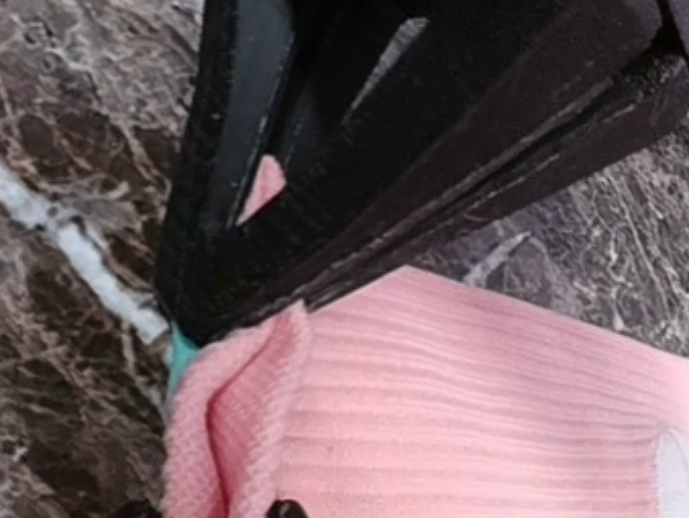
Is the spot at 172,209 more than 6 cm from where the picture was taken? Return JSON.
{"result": true}
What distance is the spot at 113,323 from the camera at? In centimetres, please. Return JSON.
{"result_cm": 10.8}
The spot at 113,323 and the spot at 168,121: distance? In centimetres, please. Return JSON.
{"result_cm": 4.1}
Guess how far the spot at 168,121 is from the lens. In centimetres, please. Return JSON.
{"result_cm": 12.6}
